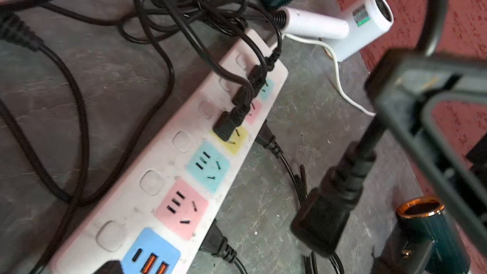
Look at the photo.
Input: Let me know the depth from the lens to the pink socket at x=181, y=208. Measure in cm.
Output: ~20.1 cm
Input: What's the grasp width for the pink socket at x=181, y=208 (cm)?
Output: ~3.4 cm
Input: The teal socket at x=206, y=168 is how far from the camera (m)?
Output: ~0.226 m
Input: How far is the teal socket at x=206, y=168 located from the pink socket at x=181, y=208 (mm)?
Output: ~39 mm
